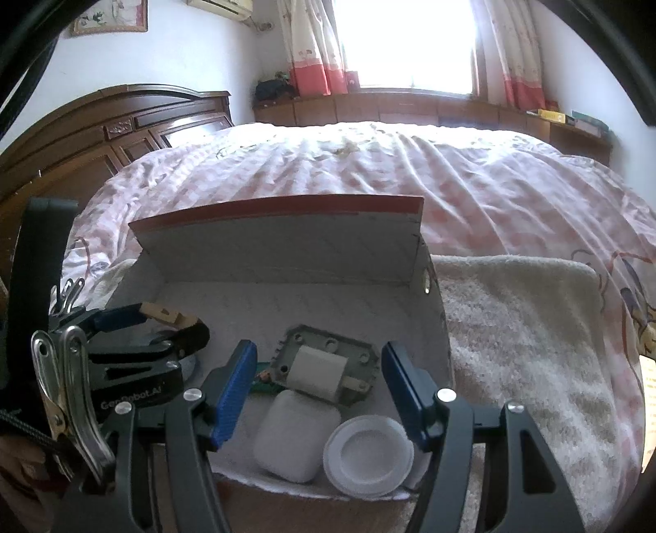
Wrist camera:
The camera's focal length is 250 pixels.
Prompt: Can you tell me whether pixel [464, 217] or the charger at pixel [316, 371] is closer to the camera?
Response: Of pixel [464, 217] and the charger at pixel [316, 371], the lower depth value goes to the charger at pixel [316, 371].

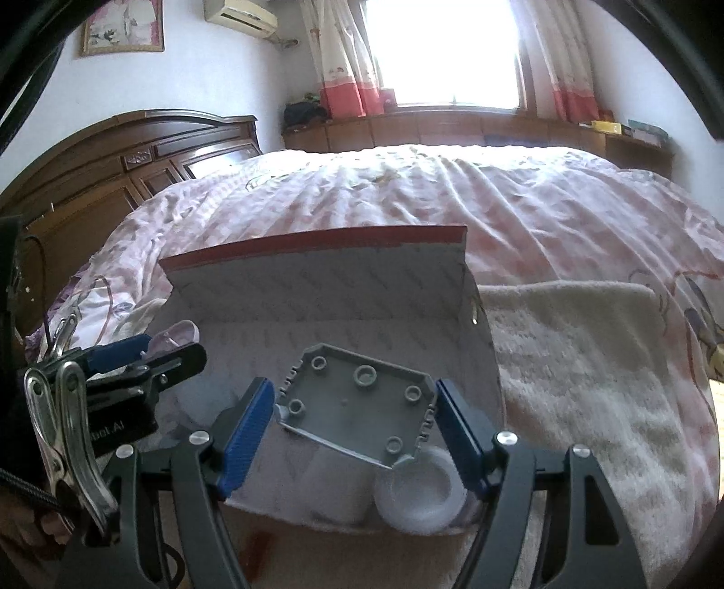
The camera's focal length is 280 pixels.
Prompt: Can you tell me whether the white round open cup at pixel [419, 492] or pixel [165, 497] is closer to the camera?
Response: Of the white round open cup at pixel [419, 492] and pixel [165, 497], the lower depth value goes to the white round open cup at pixel [419, 492].

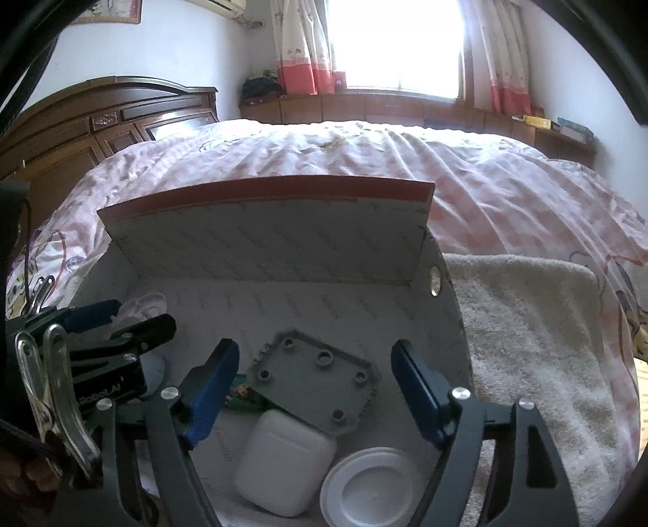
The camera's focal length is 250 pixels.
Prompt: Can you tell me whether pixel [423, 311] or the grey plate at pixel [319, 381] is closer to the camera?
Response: Of pixel [423, 311] and the grey plate at pixel [319, 381], the lower depth value goes to the grey plate at pixel [319, 381].

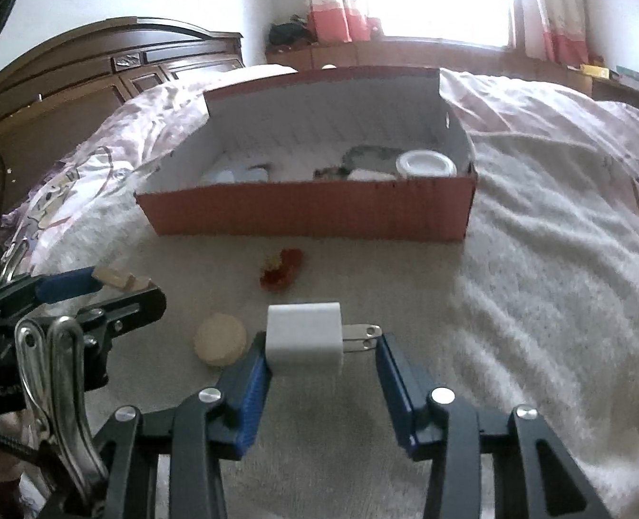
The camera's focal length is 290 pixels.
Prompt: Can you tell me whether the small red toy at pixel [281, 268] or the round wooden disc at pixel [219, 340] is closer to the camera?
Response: Of the small red toy at pixel [281, 268] and the round wooden disc at pixel [219, 340], the lower depth value goes to the round wooden disc.

